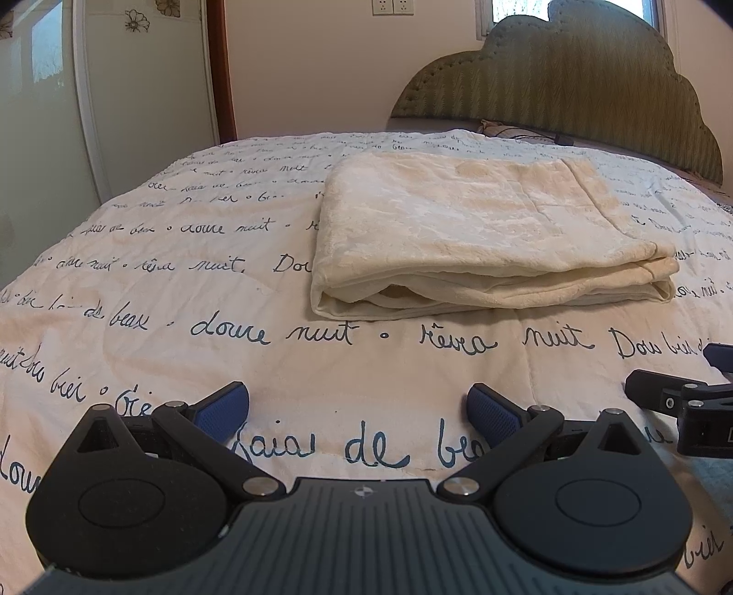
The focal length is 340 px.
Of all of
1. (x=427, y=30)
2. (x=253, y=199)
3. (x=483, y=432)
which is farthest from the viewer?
(x=427, y=30)

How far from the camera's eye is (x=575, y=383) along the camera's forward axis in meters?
0.14

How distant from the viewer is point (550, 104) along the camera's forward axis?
1.17 m

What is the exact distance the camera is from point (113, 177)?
76.2 cm

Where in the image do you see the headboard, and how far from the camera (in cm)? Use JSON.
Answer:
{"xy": [572, 82], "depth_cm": 108.2}

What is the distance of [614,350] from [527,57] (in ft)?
5.06

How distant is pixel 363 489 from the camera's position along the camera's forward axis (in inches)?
2.41

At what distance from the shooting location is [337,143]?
58.1cm

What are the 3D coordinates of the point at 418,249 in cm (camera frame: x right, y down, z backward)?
(2.8, -2.8, -16.6)

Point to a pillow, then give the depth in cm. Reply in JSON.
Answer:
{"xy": [496, 127], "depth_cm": 120.4}

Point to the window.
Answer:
(521, 8)

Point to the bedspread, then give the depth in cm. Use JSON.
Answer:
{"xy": [183, 284], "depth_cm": 21.2}

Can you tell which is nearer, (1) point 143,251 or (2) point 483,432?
(2) point 483,432

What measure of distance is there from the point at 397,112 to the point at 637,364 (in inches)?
57.20

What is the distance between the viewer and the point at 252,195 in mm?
347

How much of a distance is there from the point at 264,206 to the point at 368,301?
191 mm

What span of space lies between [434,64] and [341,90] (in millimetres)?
427

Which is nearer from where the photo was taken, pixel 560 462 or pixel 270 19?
pixel 560 462

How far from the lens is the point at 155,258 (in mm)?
243

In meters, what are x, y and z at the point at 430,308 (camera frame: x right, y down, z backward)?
(0.037, 0.001, -0.183)

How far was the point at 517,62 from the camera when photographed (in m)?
1.09
